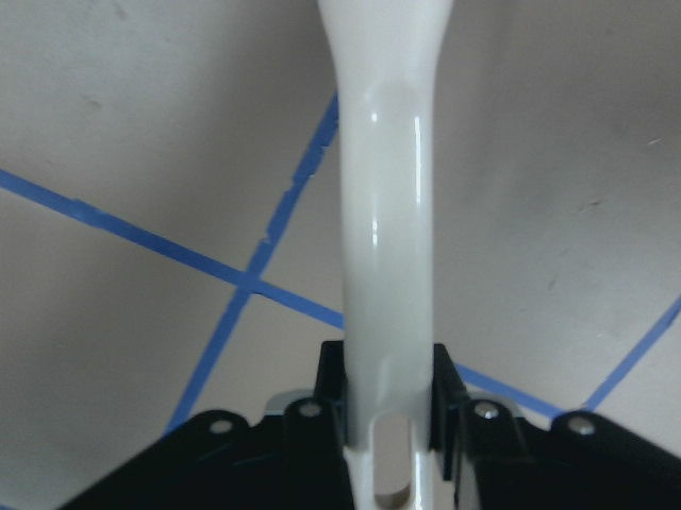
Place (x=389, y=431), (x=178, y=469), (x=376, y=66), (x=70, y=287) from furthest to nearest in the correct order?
(x=70, y=287) > (x=389, y=431) > (x=376, y=66) > (x=178, y=469)

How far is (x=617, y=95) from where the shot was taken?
257 mm

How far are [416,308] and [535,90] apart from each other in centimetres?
17.8

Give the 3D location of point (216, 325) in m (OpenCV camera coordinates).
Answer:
(-0.079, 0.043, 0.298)

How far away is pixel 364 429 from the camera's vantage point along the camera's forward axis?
5.20 inches

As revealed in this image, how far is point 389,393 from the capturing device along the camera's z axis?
0.427 ft

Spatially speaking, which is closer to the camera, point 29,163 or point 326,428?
point 326,428

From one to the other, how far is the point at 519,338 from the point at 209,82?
0.233 m

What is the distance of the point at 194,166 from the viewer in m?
0.261

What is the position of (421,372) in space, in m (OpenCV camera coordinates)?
(0.019, 0.031, 0.131)

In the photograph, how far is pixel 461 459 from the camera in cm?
10.3

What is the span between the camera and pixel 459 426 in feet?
0.359

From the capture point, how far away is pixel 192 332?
0.299 m

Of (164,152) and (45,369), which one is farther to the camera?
(45,369)

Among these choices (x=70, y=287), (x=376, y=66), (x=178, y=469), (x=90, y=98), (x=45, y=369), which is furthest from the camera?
(x=45, y=369)

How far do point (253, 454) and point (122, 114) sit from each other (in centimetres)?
20.9

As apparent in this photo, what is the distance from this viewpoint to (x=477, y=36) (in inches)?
9.56

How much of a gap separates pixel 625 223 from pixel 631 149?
0.043m

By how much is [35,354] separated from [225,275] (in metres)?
0.128

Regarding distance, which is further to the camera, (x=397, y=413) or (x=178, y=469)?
(x=397, y=413)

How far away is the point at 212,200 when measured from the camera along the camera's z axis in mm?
268

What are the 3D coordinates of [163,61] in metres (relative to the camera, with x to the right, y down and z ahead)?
(-0.090, -0.094, 0.241)

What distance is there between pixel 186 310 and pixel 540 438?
233 mm
